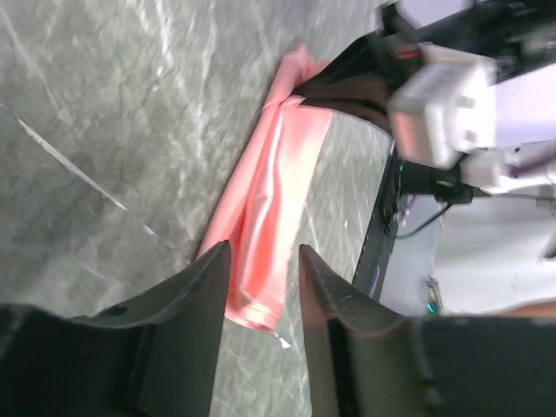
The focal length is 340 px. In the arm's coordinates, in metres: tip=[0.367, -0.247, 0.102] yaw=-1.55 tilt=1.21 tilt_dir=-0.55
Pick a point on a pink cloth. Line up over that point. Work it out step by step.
Pink cloth: at (259, 208)
Where the gripper would land: (146, 241)
Gap right in the picture: about 0.084 m
Gap up in the picture: about 0.022 m
Picture right, in the arm's axes = (cos(yaw), sin(yaw)) = (cos(-1.55), sin(-1.55)) = (0.021, -1.000)
Picture up, in the arm's axes = (-sin(yaw), cos(yaw)) = (1.000, 0.021)
Move = gap right * picture right + gap up * picture up = 0.084 * (0.021, -1.000) + 0.022 * (1.000, 0.021) = (0.024, -0.084) m
Goal = tip + move = (0.367, -0.247) + (0.024, -0.084) = (0.391, -0.331) m
Length of the move = sqrt(0.024^2 + (-0.084)^2) = 0.087 m
Lined up to begin with (within 0.02 m)? 0.087 >= 0.02, so no
